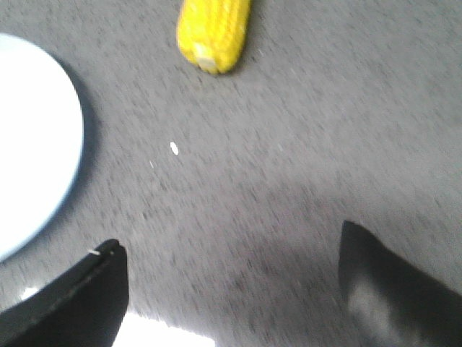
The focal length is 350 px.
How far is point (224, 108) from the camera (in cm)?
29.2
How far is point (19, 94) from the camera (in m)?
0.29
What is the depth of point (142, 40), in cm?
31.2
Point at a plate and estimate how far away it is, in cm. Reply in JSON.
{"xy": [40, 111], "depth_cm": 28.8}
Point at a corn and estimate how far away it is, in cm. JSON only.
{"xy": [212, 25], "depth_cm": 26.8}
